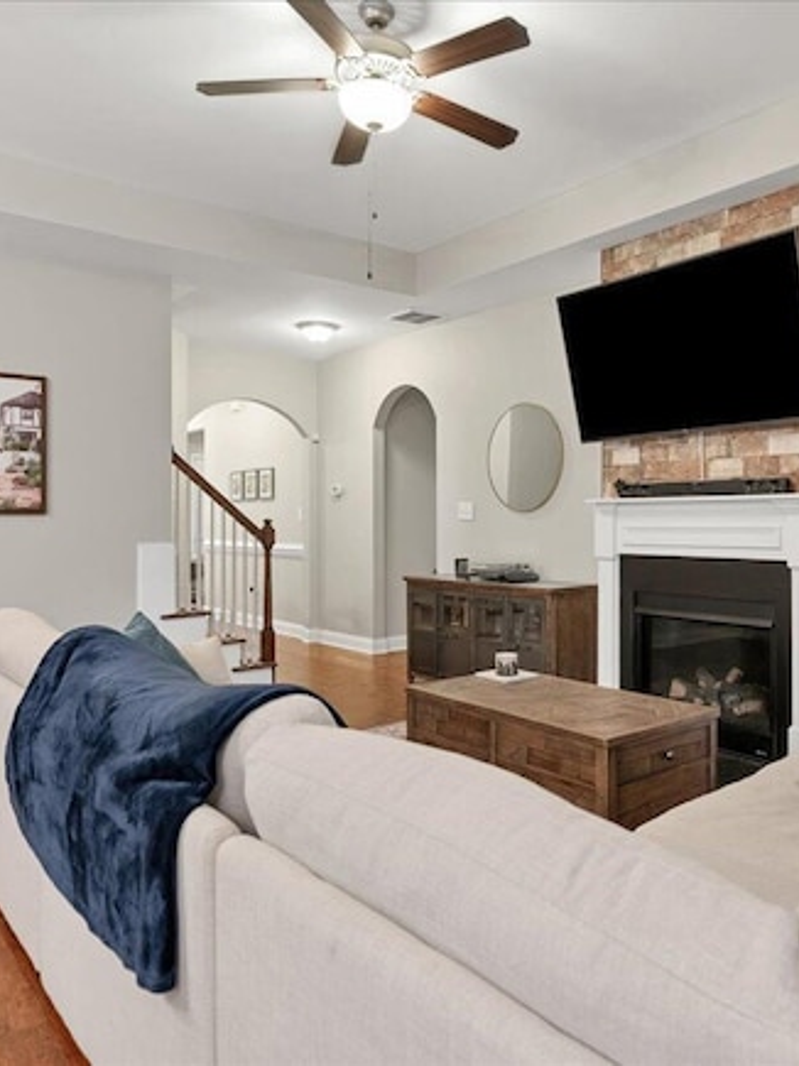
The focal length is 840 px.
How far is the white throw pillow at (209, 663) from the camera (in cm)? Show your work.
Edge pixels: (204, 637), (221, 684)
Real size ≈ 14.5 cm
Size in pixels = √((221 − 204)² + (684 − 637)²) = 50 px
Depth = focal length × real size ÷ size in pixels = 840 × 14.5 ÷ 50 = 243.6 cm
